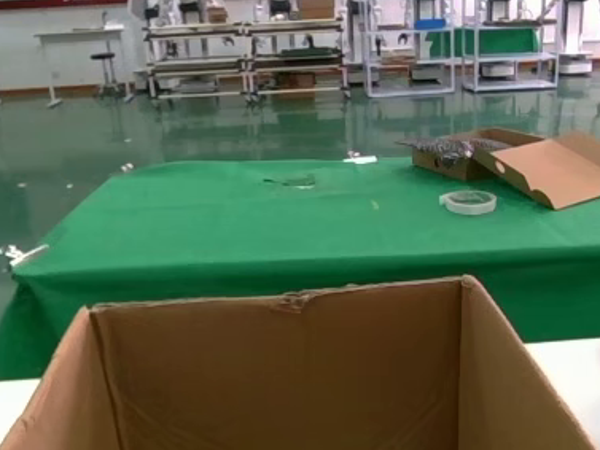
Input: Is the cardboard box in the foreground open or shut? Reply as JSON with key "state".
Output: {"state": "open"}
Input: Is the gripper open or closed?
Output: Can't tell, no gripper visible
Input: Can you tell how far the spot at (199, 399) is from the camera, in mm?
Output: 411
Input: what's the real distance the bare box seen at (295, 385) to the spot at (199, 399)
Use mm.
Output: 63
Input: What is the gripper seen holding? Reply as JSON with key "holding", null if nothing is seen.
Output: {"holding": null}
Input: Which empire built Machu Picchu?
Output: The Inca Empire
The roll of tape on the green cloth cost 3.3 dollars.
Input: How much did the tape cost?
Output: The roll of tape cost 3.3 dollars.
